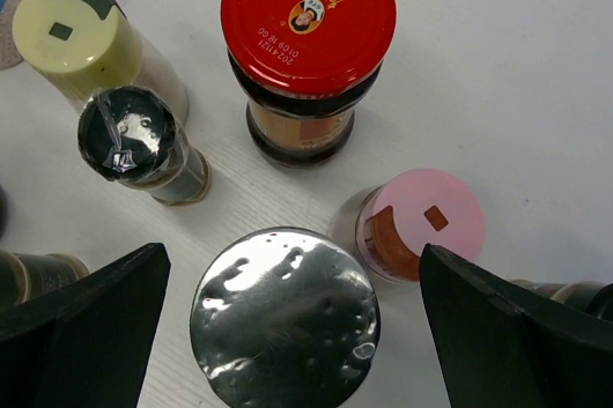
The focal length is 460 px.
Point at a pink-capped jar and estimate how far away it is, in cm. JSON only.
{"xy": [425, 217], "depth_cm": 18.2}
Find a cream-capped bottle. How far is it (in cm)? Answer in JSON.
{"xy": [76, 27], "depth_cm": 19.4}
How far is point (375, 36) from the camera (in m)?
0.17
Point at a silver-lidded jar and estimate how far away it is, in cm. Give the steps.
Position in the image: (285, 324)
Opposite edges: (202, 373), (366, 278)
Size in pixels = sqrt((366 - 202)^2 + (373 - 278)^2) = 190 px
Real size ≈ 5.4 cm
Depth = focal length * real size / size in pixels = 460 * 5.4 / 190 = 13.1 cm
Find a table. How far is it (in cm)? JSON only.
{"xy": [526, 53], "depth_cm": 31.0}
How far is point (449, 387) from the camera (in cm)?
12.0
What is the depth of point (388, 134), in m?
0.30
